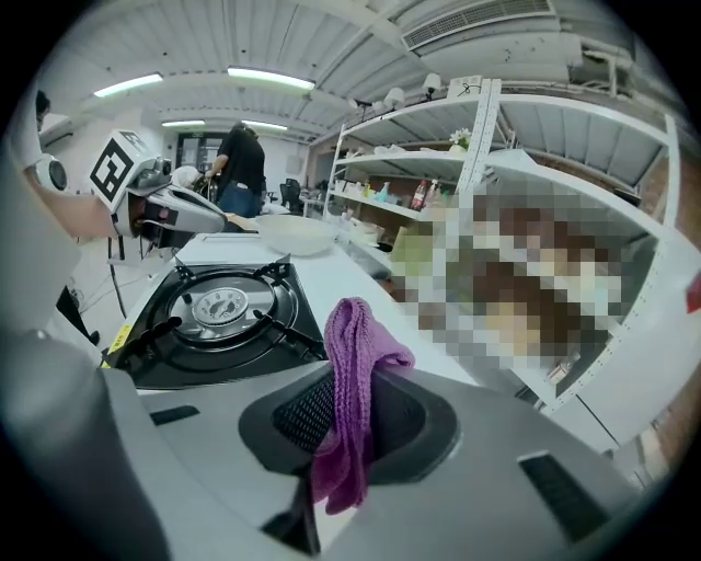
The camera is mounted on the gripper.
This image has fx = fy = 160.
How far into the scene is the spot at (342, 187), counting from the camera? 1.96 metres
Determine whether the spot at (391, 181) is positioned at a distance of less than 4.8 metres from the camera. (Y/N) Y
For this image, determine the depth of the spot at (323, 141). 4.03 metres
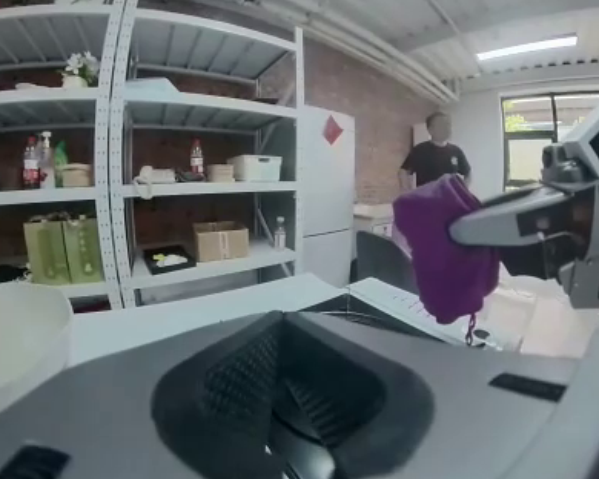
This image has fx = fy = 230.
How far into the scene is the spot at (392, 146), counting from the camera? 3.01 metres
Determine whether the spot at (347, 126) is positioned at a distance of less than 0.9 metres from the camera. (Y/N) N
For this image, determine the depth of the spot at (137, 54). 0.95 metres
